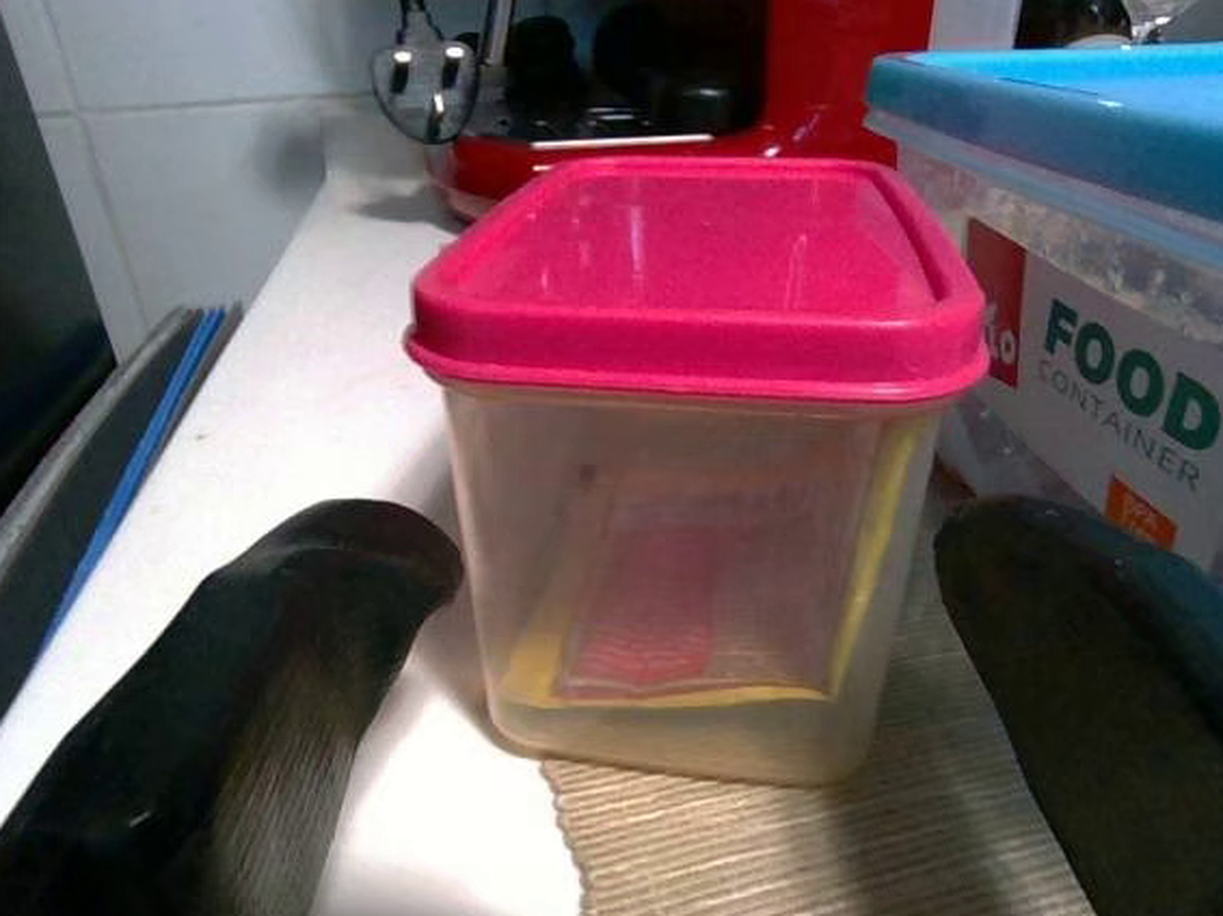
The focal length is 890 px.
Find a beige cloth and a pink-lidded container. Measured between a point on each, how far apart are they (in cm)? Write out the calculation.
Beige cloth: at (925, 858), depth: about 10.9 cm
Pink-lidded container: at (699, 361), depth: about 9.4 cm
Difference across the image: about 6.6 cm
Depth difference = 10.9 - 9.4 = 1.5 cm
Total distance = sqrt(difference across the image^2 + depth difference^2) = sqrt(6.6^2 + 1.5^2) = 6.8 cm
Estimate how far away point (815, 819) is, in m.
0.115
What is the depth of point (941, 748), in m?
0.124
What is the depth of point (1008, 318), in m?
0.142
